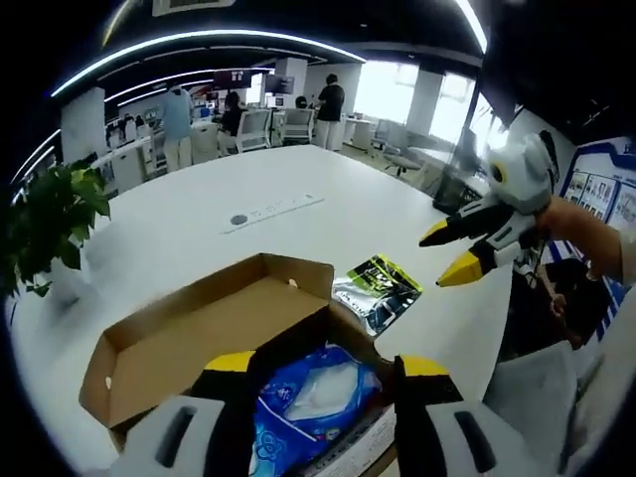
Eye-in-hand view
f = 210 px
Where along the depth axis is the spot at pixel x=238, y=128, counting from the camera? 185.2 cm.
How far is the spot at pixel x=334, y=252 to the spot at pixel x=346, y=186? 35.5 cm.
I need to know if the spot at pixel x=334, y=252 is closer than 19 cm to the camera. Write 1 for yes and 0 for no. 0
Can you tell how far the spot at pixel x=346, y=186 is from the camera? 67.4 cm.
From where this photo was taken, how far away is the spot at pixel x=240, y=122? 180.7 cm.
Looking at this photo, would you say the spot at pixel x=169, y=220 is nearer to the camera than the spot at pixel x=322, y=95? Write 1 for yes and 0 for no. 1
